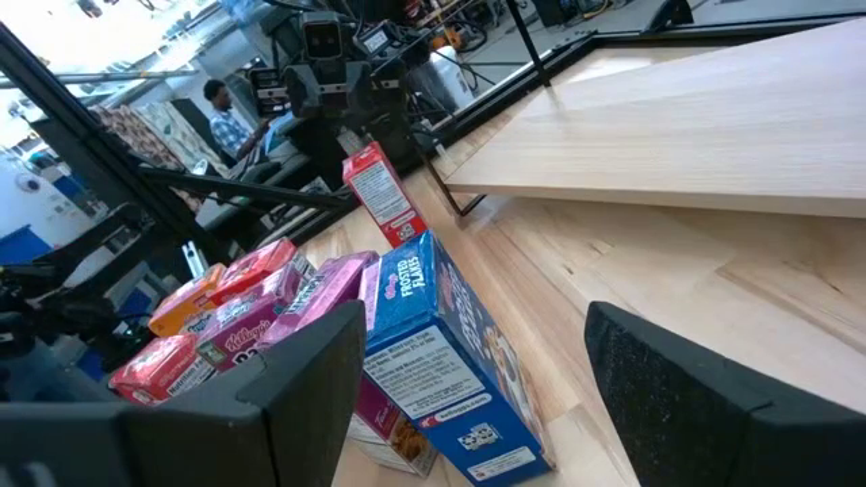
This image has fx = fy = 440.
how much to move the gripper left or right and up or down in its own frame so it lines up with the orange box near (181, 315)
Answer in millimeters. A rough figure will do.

left: 218 / down: 124

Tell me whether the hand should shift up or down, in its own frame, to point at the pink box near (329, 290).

down

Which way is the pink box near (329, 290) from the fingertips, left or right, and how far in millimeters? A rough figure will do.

left: 67

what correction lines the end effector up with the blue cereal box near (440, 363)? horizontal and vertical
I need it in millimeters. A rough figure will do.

left: 9 / down: 50

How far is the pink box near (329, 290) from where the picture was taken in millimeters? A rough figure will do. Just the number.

234

